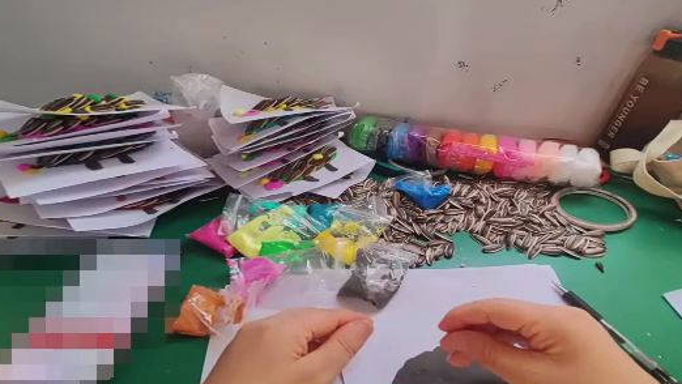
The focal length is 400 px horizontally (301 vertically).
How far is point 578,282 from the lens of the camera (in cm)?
35.7

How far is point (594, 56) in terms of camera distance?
46.2 centimetres

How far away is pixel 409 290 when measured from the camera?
0.346 meters

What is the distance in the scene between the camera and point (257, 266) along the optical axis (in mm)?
365

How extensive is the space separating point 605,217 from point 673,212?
0.298 feet

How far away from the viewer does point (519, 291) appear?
0.346 meters

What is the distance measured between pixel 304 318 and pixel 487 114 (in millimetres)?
450

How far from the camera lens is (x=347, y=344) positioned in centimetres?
25.7

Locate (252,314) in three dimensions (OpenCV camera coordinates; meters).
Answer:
(-0.066, 0.125, 0.318)

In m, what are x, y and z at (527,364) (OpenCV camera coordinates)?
(0.100, 0.121, 0.203)

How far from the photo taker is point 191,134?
1.601 ft

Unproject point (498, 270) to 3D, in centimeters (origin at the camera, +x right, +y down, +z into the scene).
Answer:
(15.1, 9.8, 36.7)

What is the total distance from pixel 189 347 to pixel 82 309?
169 millimetres

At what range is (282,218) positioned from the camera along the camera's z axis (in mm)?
409

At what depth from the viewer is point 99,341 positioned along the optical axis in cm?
34.2
